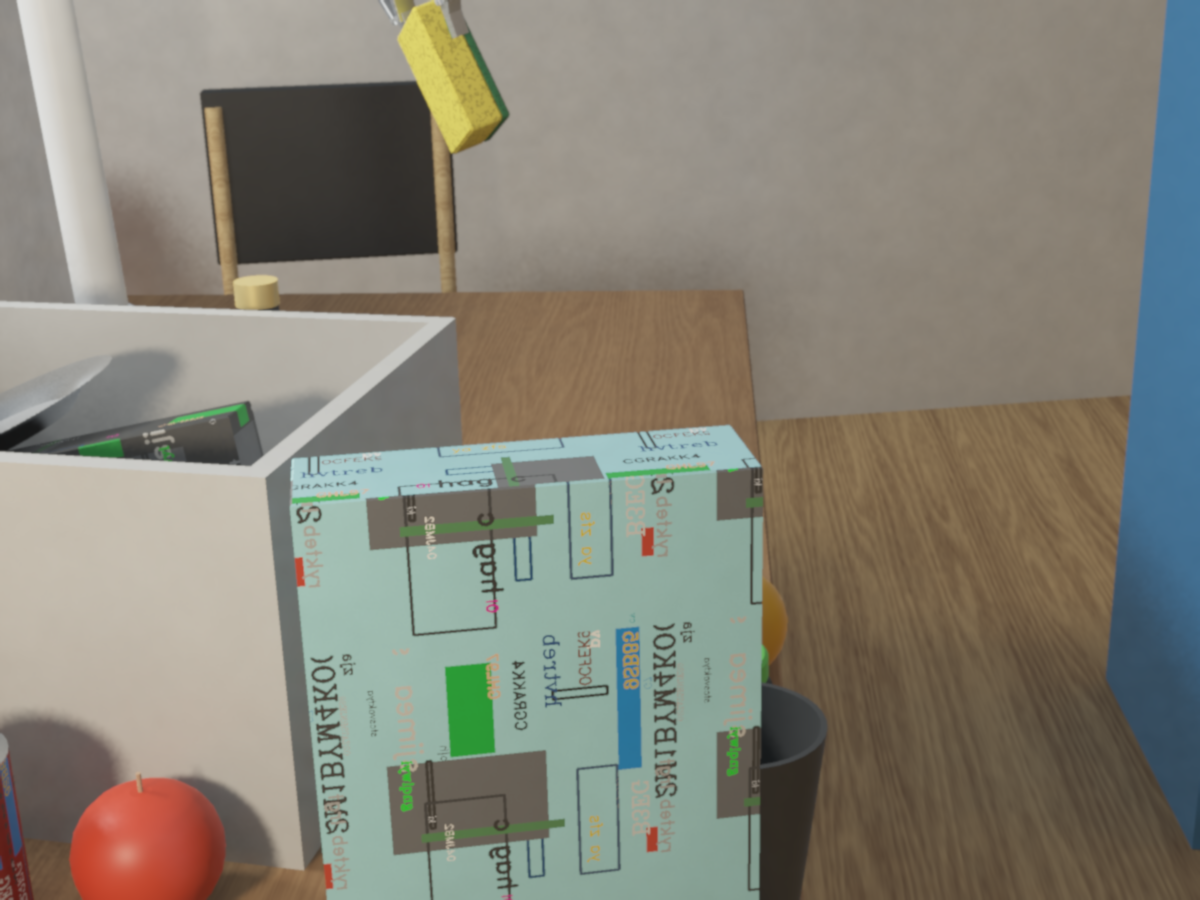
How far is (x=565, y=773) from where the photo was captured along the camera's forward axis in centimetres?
64.5

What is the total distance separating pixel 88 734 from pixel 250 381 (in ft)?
1.006

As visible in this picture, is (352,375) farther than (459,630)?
Yes

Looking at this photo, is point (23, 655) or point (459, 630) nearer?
point (459, 630)

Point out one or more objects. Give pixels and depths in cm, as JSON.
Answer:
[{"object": "sponge", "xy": [452, 79], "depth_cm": 117.4}]

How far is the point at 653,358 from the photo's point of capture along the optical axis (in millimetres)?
1730

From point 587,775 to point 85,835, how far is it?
282 mm

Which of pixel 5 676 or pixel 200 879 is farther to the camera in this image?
pixel 5 676

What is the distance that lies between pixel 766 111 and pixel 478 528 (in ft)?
9.681

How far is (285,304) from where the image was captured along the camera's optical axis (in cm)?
199.3

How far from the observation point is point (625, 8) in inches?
130.63

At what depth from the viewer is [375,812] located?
63.7 centimetres

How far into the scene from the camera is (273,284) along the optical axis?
1.106 meters

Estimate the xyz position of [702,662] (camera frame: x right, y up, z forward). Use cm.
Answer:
(4.1, -8.4, 63.9)

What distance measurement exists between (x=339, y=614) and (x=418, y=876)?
12.1 cm

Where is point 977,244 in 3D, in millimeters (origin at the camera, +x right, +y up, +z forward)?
(843, 459, 3596)

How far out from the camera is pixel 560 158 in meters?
3.400

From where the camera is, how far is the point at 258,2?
3.212 m
